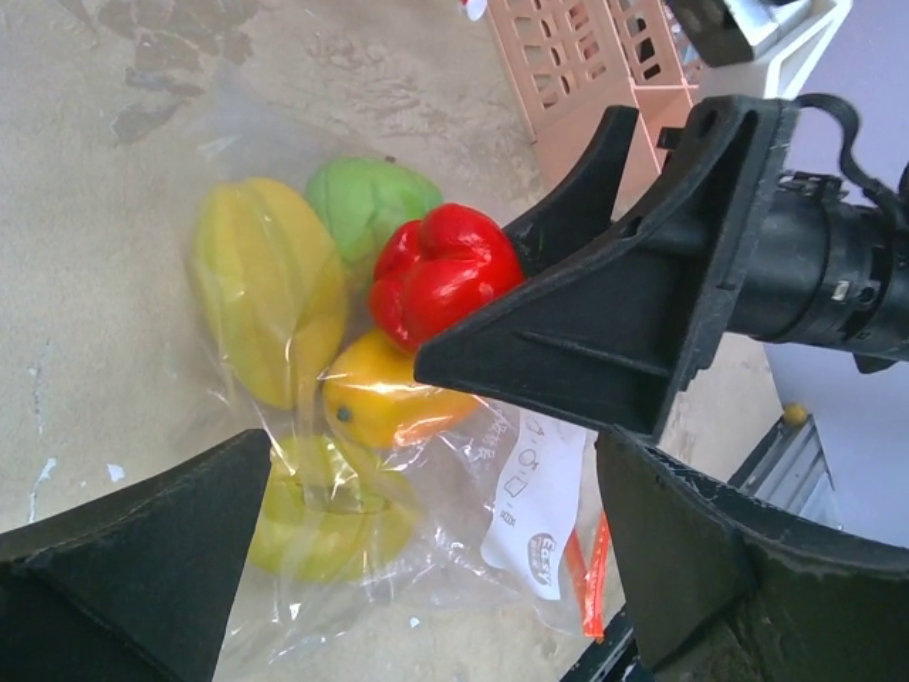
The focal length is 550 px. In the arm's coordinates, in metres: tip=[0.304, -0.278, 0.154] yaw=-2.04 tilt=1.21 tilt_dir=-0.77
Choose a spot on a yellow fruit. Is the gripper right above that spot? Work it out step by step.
Yellow fruit: at (266, 262)
Where the gripper would land: (294, 457)
Error right in the picture ≈ -0.021 m
Error up in the picture ≈ 0.073 m
Picture right, in the arm's axes = (cos(yaw), sin(yaw)) = (cos(-2.04), sin(-2.04)) = (-0.452, -0.892)
Picture up, in the arm's axes = (-sin(yaw), cos(yaw)) = (0.892, -0.452)
Move = error right * picture right + error up * picture up = -0.021 * (-0.452, -0.892) + 0.073 * (0.892, -0.452) = (0.075, -0.014) m
New position = tip + move = (0.304, -0.278) + (0.075, -0.014) = (0.379, -0.292) m
Length of the move = sqrt(0.075^2 + (-0.014)^2) = 0.076 m
Lined up (within 0.02 m)? 0.076 >= 0.02, so no
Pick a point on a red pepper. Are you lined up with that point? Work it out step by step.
Red pepper: at (446, 263)
Where the gripper would land: (294, 457)
Error right in the picture ≈ 0.023 m
Error up in the picture ≈ 0.065 m
Picture right, in the arm's axes = (cos(yaw), sin(yaw)) = (cos(-2.04), sin(-2.04)) = (-0.452, -0.892)
Picture up, in the arm's axes = (-sin(yaw), cos(yaw)) = (0.892, -0.452)
Move = error right * picture right + error up * picture up = 0.023 * (-0.452, -0.892) + 0.065 * (0.892, -0.452) = (0.048, -0.050) m
New position = tip + move = (0.304, -0.278) + (0.048, -0.050) = (0.352, -0.328) m
Length of the move = sqrt(0.048^2 + (-0.050)^2) = 0.069 m
Lined up (within 0.02 m)? 0.069 >= 0.02, so no
